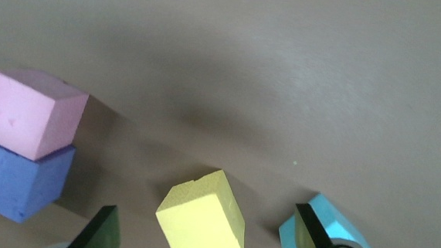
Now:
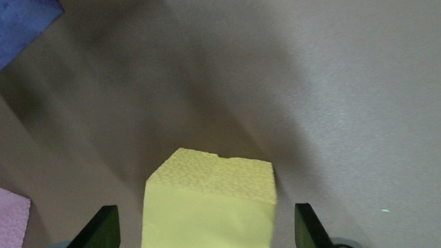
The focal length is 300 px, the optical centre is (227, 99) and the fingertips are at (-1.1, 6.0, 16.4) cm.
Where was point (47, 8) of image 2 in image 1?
[68, 153]
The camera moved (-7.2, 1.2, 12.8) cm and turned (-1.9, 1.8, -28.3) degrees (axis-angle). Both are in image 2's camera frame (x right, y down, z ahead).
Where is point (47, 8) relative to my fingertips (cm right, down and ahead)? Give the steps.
In image 1: (68, 153)
Lens distortion: small
Without the rotation = (68, 153) rotated by (1.9, -1.8, 28.3) degrees = (52, 59)
Disparity in y = 59 - 8 = 51 px
Pixels from centre = 59 - 99 = -40 px
Depth = (focal length * move down - pixels from centre * move ahead) / disparity = (300 * 1.2 - (-40) * 12.8) / 51 = (360 - (-512)) / 51 = 872 / 51 = 17.1 cm
Right of the camera = (x - centre x) * depth / focal length = (47 - 227) * 17.1 / 300 = -10.3 cm
Down from the camera = (y - centre y) * depth / focal length = (8 - 99) * 17.1 / 300 = -5.2 cm
Offset = (right, down, depth) - fingertips = (-10.3, -5.2, 17.1) - (-1.1, 6.0, 16.4) = (-9.2, -11.2, 0.7) cm
Between the fingers? no
